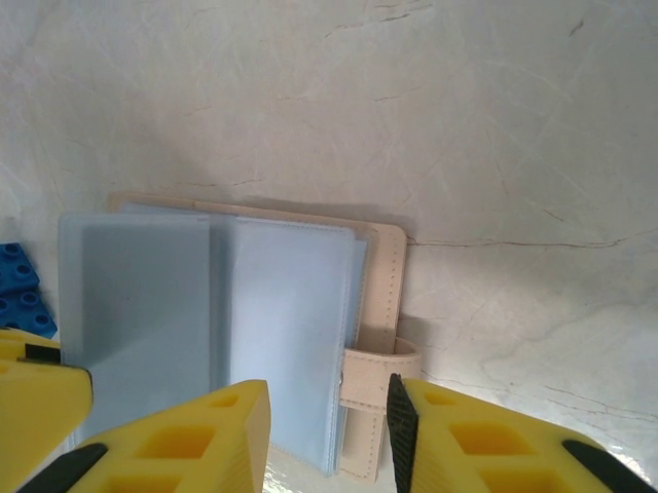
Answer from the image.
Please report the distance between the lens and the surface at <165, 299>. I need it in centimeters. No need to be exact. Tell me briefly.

The surface at <165, 299> is at a depth of 16 cm.

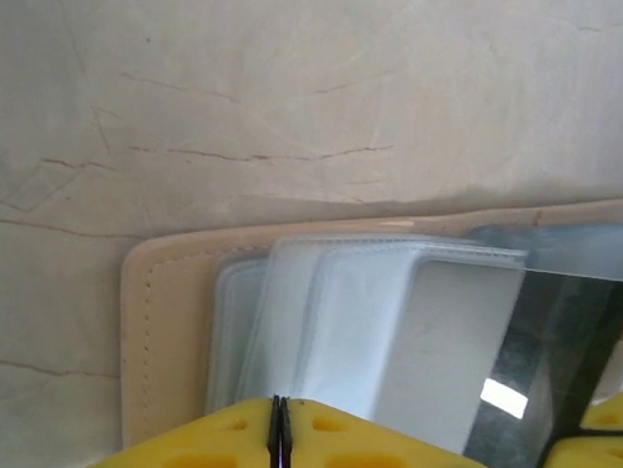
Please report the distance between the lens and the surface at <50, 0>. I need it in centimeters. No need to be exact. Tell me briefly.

The surface at <50, 0> is at a depth of 6 cm.

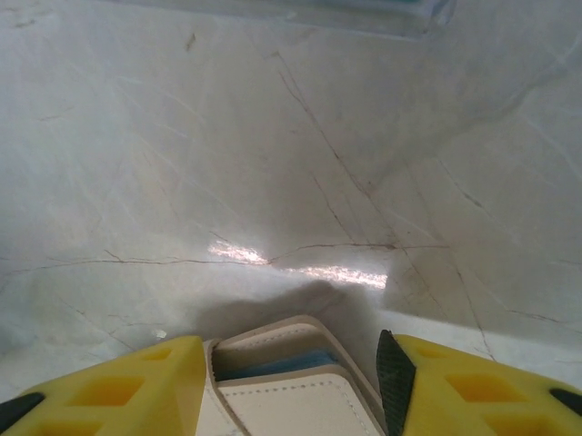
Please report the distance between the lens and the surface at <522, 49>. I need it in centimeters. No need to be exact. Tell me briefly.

The surface at <522, 49> is at a depth of 7 cm.

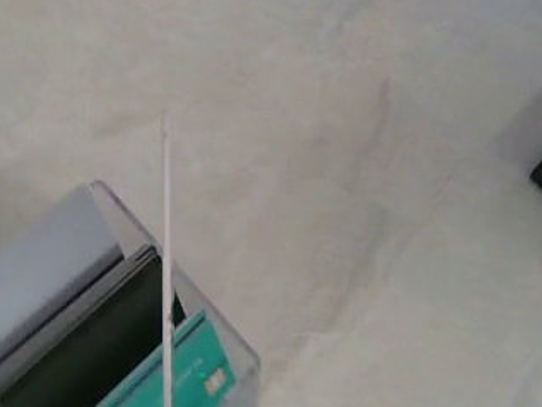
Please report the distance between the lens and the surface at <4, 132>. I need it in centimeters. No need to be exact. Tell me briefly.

The surface at <4, 132> is at a depth of 34 cm.

